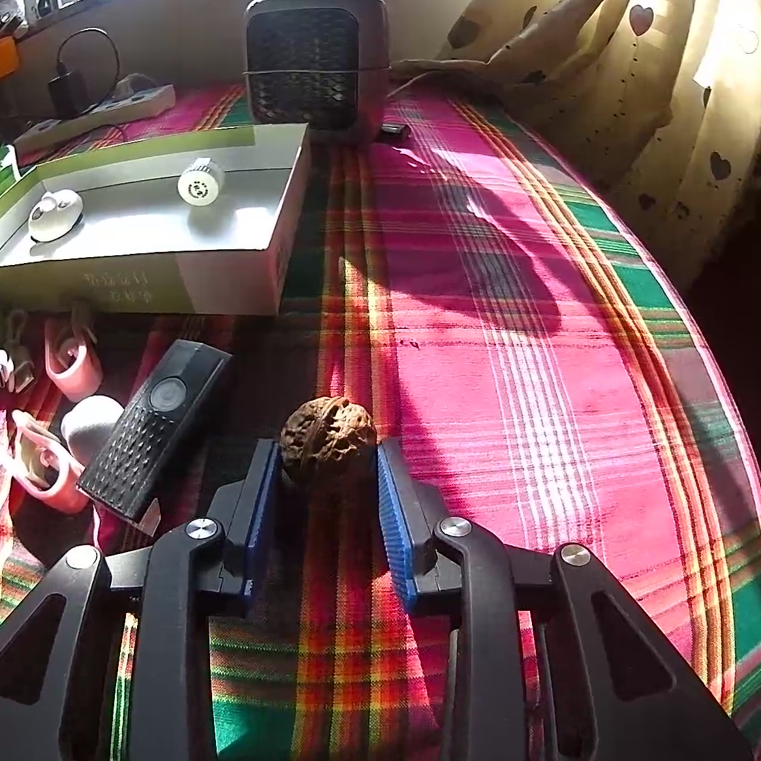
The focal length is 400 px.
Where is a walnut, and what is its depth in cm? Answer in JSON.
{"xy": [327, 438], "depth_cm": 11.1}
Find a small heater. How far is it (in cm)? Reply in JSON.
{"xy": [316, 43], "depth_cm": 22.2}
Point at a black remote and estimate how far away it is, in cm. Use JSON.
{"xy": [124, 473], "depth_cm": 10.3}
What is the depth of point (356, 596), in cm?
10.0
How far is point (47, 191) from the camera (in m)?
0.269
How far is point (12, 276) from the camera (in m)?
0.157
